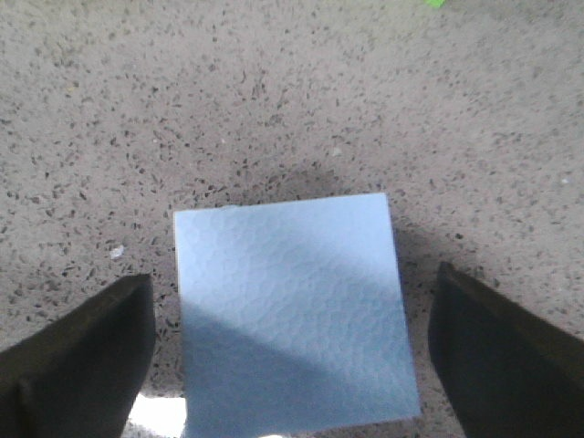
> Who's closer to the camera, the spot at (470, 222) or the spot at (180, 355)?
the spot at (180, 355)
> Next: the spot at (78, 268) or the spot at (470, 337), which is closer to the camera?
the spot at (470, 337)
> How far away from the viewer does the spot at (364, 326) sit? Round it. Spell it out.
twelve centimetres
